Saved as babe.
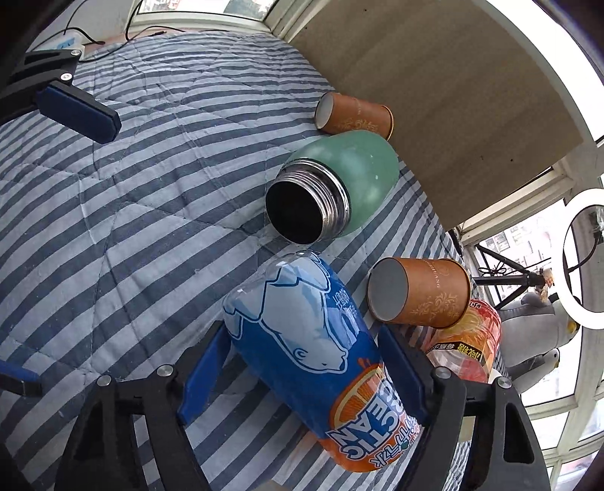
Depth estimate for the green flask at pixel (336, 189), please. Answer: About 5.3 inches.
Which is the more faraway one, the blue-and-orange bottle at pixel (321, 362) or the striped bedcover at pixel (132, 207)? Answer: The striped bedcover, by depth.
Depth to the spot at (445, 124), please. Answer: Close to 12.1 inches.
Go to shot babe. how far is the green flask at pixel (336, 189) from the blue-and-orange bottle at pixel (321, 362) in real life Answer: Estimated: 3.8 inches.
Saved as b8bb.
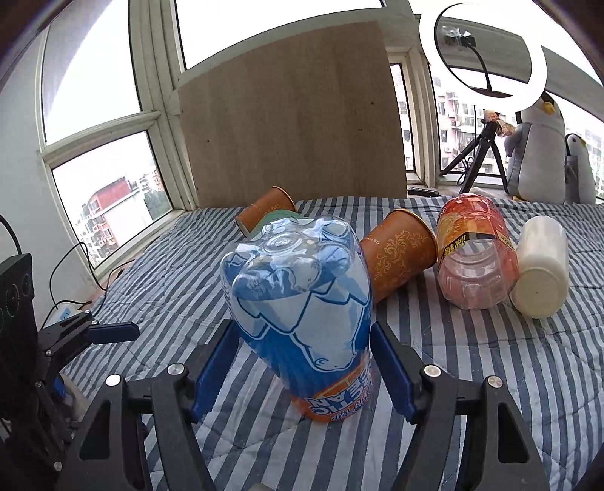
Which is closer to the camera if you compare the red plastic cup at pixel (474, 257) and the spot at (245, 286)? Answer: The closer one is the spot at (245, 286).
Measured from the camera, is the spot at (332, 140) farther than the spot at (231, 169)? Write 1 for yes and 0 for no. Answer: 0
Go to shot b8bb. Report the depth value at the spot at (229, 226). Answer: It's roughly 18.1 inches from the lens.
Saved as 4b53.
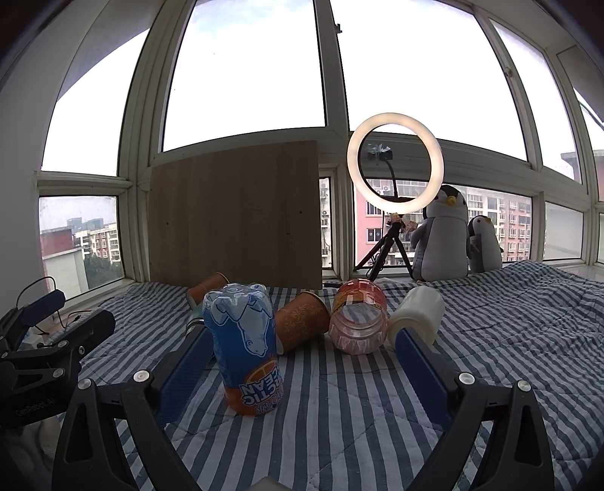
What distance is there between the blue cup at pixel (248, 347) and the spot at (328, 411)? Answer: approx 4.2 inches
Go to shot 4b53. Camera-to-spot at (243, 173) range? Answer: The spot at (243, 173) sits about 23.8 inches away.
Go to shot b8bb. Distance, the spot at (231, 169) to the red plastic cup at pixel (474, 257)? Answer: They're about 22.0 inches apart.
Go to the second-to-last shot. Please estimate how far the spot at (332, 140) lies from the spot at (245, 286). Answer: About 17.8 inches apart.
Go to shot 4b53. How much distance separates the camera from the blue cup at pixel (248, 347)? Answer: It's about 7.0 inches away.
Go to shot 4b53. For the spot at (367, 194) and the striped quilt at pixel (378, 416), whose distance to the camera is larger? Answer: The more distant is the spot at (367, 194).
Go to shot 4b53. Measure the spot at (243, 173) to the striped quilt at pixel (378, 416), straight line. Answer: Somewhere around 24.8 inches.
